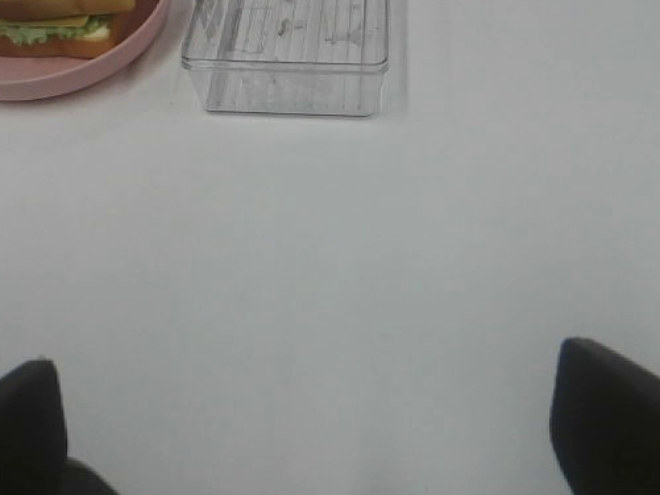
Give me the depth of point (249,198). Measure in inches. I'd estimate 16 in.
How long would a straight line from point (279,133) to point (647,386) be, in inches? Best guess: 14 in.
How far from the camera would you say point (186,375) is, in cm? Point (186,375) sits about 34 cm away.
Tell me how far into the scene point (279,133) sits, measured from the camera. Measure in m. Depth: 0.43 m.
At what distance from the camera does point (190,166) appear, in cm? The camera is 42 cm from point (190,166).
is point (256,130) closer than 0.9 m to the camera Yep
